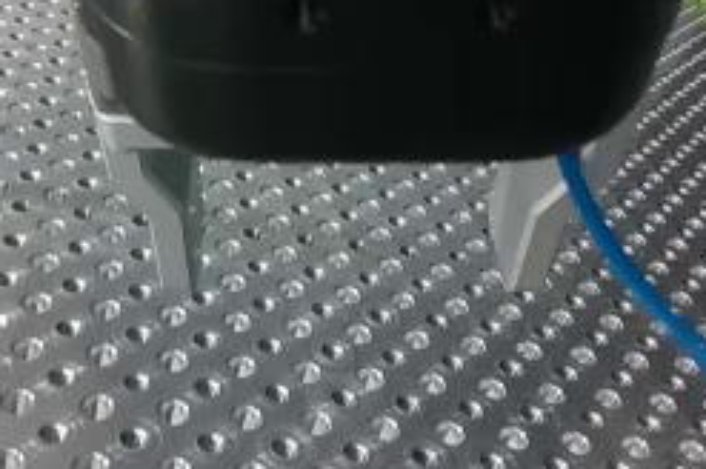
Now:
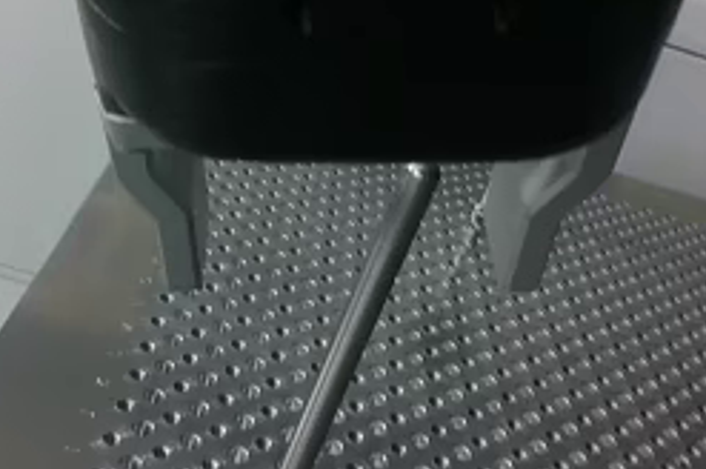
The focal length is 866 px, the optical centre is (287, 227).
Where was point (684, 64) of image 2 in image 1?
out of view
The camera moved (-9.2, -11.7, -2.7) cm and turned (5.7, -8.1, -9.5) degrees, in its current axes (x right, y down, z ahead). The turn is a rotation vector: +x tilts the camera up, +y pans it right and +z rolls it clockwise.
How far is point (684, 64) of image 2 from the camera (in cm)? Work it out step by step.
In image 1: out of view, so can't triangulate
Depth by eye ~ 115.7 cm
